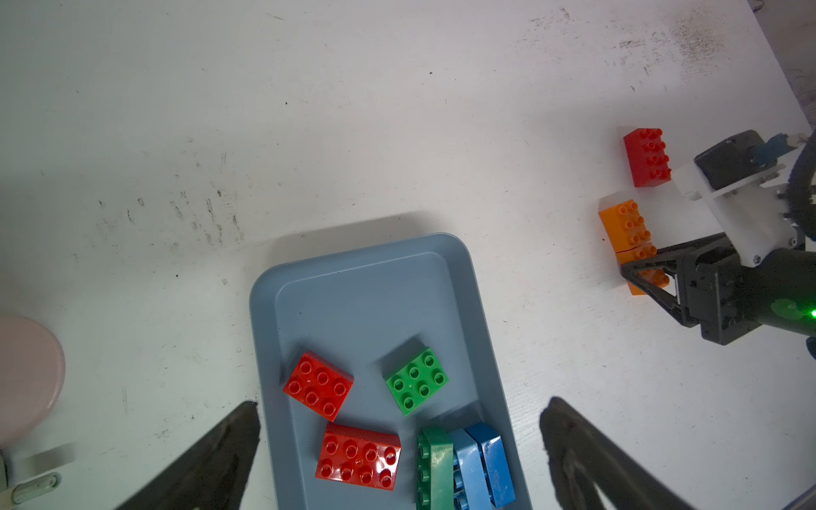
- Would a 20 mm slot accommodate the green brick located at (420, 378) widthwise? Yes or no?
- No
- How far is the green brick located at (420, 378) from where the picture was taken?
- Approximately 248 mm
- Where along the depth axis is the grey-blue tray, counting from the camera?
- Approximately 271 mm
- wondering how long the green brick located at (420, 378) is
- Approximately 47 mm
